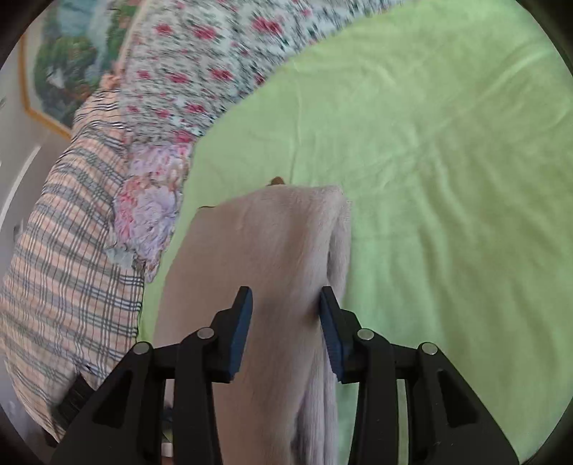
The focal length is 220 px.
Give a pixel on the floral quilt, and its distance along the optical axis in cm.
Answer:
[201,72], 33.7 cm

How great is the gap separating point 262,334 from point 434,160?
0.563 feet

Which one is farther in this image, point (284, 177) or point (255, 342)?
point (284, 177)

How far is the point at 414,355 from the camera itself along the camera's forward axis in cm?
6.7

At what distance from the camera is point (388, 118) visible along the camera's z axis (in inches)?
6.79

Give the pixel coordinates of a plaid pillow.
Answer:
[72,250]

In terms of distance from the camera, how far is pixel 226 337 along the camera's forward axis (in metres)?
0.078

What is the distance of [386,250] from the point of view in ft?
0.461

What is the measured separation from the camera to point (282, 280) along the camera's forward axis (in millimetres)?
123

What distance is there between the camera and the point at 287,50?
0.957ft

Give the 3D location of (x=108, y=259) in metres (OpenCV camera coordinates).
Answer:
(-0.515, 0.060, 0.501)

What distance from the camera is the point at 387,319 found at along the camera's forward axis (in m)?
0.120

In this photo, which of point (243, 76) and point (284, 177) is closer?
point (284, 177)

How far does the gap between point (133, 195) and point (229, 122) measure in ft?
1.163

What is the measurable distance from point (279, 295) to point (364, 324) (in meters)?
0.061

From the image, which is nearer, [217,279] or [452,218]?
[452,218]

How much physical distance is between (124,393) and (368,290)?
145 mm

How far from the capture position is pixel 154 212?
1.711 ft

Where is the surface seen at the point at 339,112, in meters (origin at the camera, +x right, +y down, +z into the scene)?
(0.064, -0.146, 0.218)
